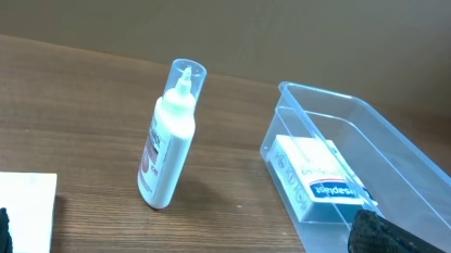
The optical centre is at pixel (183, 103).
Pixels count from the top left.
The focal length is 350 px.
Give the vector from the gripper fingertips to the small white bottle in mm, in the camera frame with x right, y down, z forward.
(-7, -16, 193)

